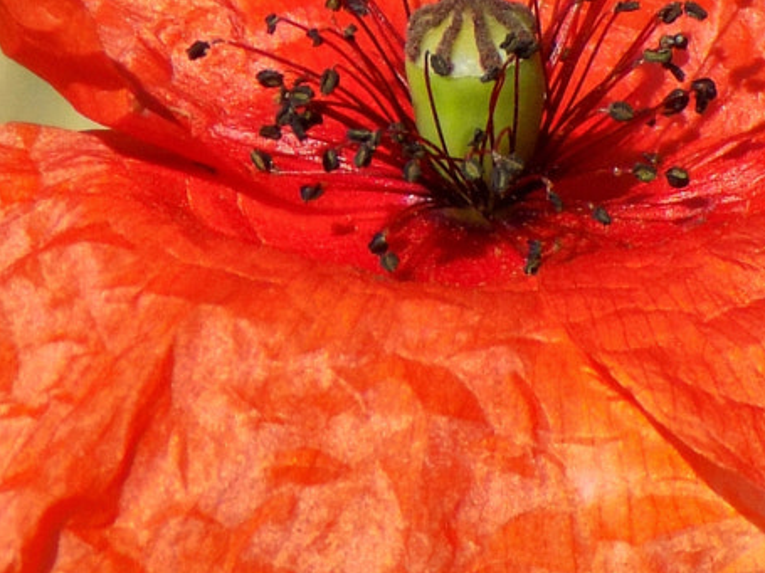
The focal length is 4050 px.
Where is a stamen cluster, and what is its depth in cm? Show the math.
Pixel: (565, 39)
Edge pixels: (189, 56), (690, 56)
Apparent size = 690 − 189 = 501 px
Physical size ≈ 2.3 cm
Distance = focal length × physical size / apparent size = 4050 × 2.3 / 501 = 18.6 cm
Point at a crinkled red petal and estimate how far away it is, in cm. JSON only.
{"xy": [229, 481], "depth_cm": 15.4}
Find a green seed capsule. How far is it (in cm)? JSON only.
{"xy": [476, 83], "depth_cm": 17.3}
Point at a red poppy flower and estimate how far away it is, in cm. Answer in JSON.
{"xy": [547, 293], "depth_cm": 16.4}
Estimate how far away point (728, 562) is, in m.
0.151
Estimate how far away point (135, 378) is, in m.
0.155
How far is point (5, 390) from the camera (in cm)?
15.6
